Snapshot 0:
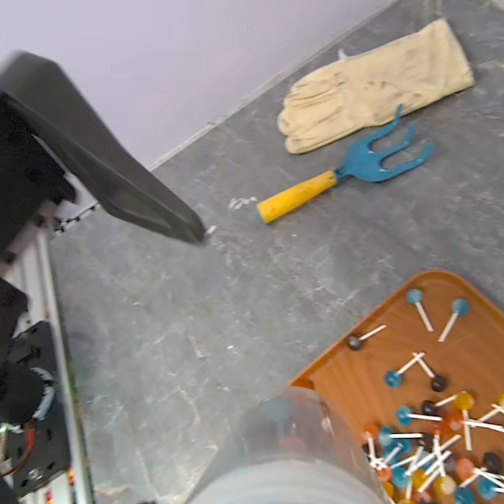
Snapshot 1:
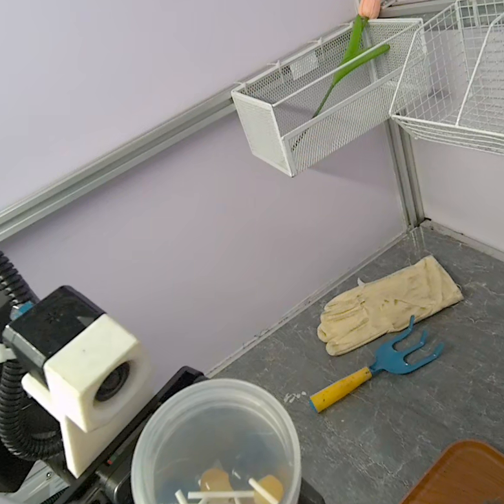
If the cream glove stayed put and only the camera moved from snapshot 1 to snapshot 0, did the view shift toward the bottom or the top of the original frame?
the bottom
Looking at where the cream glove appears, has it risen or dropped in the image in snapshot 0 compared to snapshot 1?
risen
